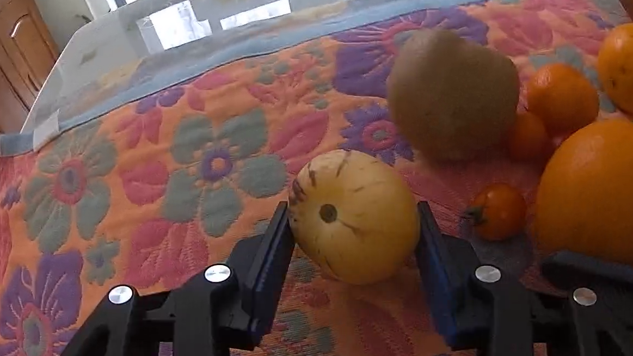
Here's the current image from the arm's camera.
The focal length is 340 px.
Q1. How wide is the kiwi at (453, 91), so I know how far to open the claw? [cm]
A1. Probably around 5.7 cm.

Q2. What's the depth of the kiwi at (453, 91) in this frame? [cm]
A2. Somewhere near 12.9 cm.

